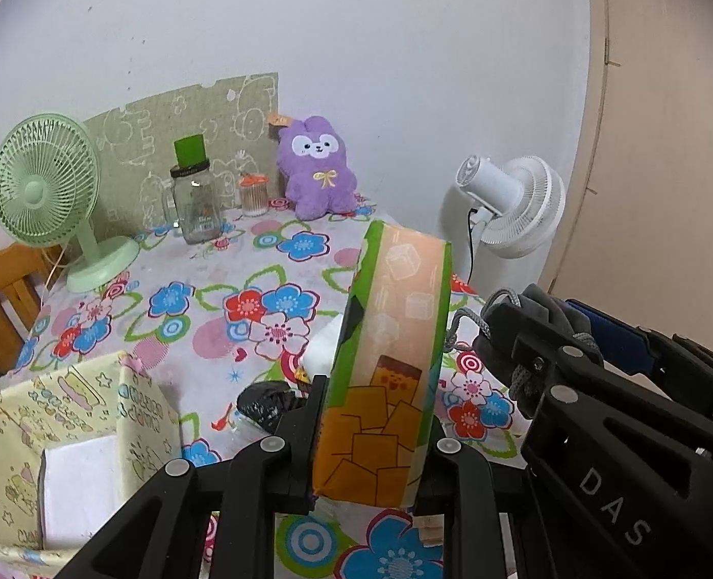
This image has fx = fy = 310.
1. the depth at pixel (302, 426)? Roughly is fine.
85 mm
2. the depth at pixel (281, 234)? Roughly is fine.
528 mm
3. the depth at pixel (281, 196)? Roughly is fine.
677 mm
4. the depth at pixel (192, 217)? Roughly is fine.
477 mm
5. the depth at pixel (239, 255)? Roughly is fine.
477 mm
6. the depth at pixel (160, 145)? Roughly is fine.
498 mm
